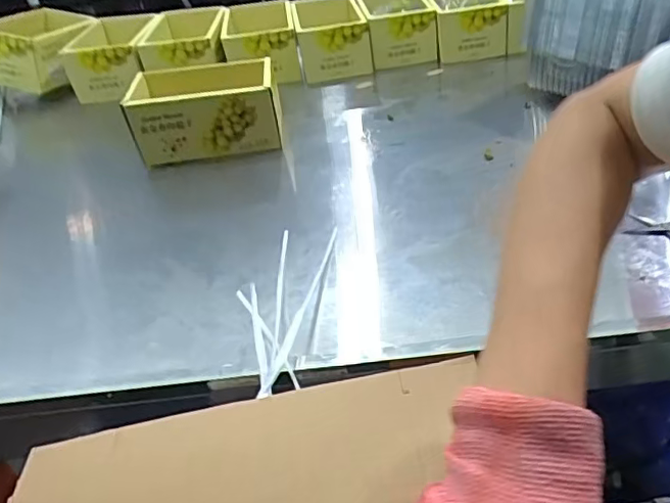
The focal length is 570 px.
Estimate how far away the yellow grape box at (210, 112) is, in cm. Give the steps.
Edge pixels: (125, 122), (279, 100)
Real span ≈ 26.8 cm
Span in the image = √((279 - 125)² + (122 - 100)²) = 156 px
Distance from the camera = focal length × real span / span in the image = 570 × 26.8 / 156 = 97.9 cm
